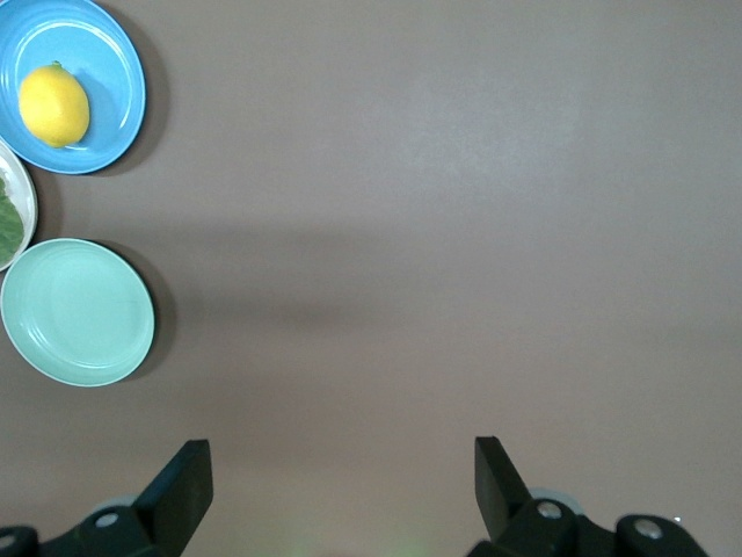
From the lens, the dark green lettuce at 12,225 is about 558 millimetres away.
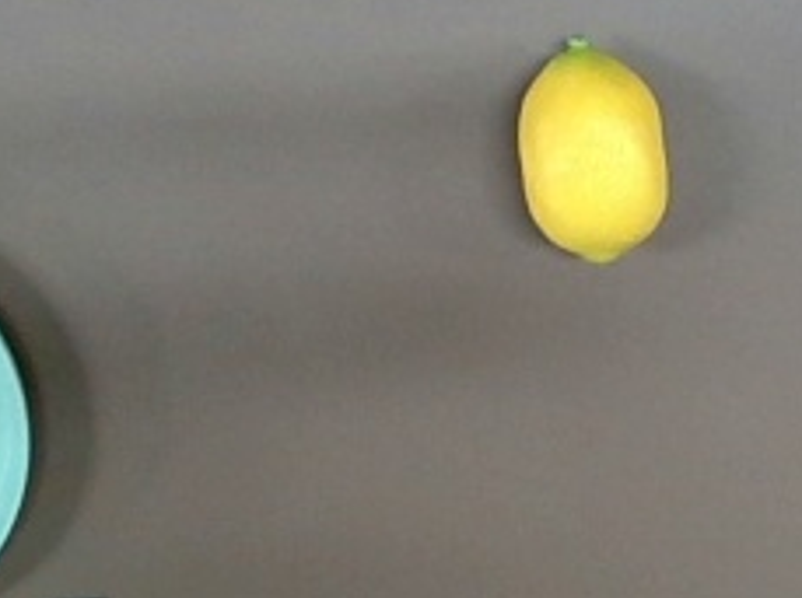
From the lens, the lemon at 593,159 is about 536 millimetres away.
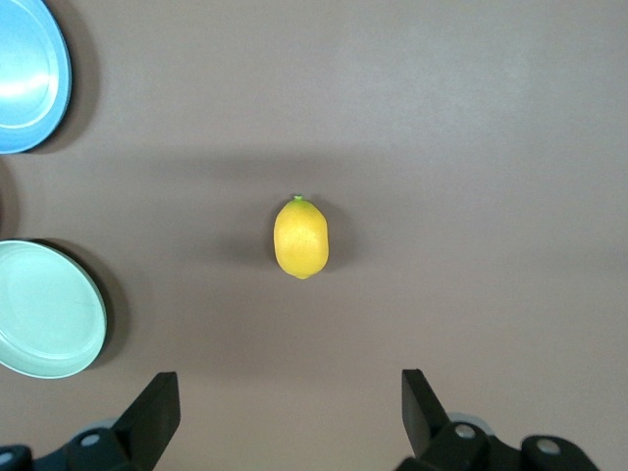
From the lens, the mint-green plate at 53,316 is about 507 millimetres away.
